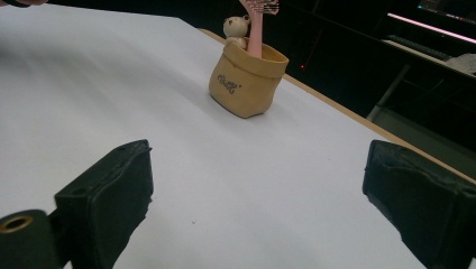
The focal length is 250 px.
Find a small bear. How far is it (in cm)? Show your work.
Pixel: (235, 25)
Edge pixels: (236, 17), (236, 43)
Size in the image = 43 - 17 = 26 px
Actual size ≈ 2.7 cm
Depth = focal length * actual size / size in the image = 250 * 2.7 / 26 = 26.0 cm
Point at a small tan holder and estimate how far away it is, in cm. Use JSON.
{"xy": [247, 75], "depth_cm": 27.2}
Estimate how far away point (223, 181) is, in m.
0.21
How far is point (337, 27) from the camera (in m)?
1.08
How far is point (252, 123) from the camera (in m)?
0.30
